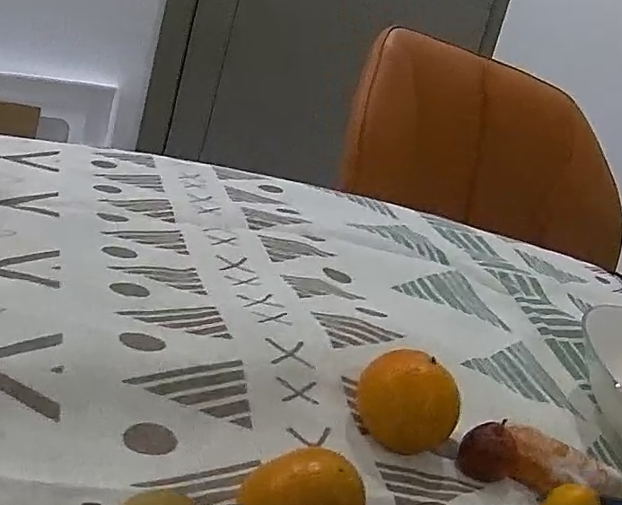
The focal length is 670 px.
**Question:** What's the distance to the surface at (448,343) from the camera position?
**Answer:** around 35.1 cm

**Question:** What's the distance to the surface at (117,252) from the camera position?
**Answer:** around 33.2 cm

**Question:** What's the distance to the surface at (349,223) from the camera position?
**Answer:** around 48.0 cm

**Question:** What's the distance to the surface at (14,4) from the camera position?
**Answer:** around 145.1 cm

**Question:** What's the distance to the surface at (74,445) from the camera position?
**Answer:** around 20.0 cm

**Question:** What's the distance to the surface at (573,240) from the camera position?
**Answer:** around 90.9 cm

